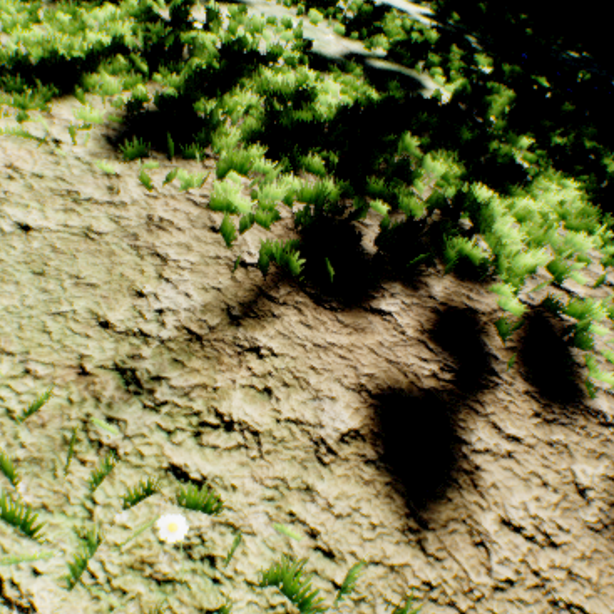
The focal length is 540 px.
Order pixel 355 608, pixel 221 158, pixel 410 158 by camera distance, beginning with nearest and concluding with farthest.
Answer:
pixel 355 608 < pixel 221 158 < pixel 410 158

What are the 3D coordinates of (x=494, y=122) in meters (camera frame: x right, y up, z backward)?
(1.18, 1.18, -3.49)

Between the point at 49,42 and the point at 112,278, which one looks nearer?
the point at 112,278

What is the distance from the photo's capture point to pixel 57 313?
1362 mm

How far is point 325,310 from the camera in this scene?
1.74 metres

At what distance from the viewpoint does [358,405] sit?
4.84ft

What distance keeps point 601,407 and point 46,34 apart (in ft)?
9.81

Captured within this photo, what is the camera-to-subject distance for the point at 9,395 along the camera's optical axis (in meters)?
1.14

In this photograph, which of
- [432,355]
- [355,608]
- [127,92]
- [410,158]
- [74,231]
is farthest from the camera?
[410,158]

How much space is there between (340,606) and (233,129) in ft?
6.09

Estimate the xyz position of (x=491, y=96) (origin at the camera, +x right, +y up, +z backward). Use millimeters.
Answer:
(1225, 1417, -3676)

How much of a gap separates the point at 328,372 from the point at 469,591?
0.63 m

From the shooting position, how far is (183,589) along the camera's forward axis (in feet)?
3.17

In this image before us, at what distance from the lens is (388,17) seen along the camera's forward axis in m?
4.67

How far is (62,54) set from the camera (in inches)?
96.4

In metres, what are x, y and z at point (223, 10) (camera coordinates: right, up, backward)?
(-0.58, 2.01, -3.63)

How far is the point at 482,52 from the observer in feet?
16.0

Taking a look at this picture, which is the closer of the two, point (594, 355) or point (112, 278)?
point (112, 278)

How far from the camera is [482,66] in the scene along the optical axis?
440 cm

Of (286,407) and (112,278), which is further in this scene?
(112,278)

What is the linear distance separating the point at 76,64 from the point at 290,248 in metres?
1.51

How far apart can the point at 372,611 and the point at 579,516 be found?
2.30 feet

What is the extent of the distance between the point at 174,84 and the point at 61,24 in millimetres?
799
